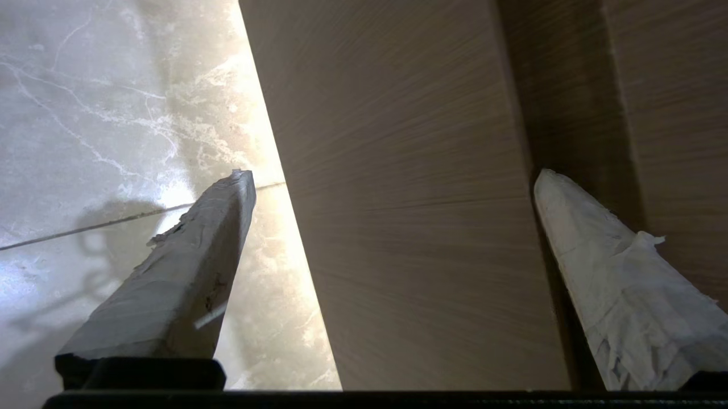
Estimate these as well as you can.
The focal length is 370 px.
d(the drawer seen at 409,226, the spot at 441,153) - 4.8 centimetres.
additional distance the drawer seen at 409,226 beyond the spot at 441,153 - 3.3 centimetres.
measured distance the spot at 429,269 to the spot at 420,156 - 5.6 centimetres.
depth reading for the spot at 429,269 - 18.1 centimetres.
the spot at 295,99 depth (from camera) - 26.5 centimetres.
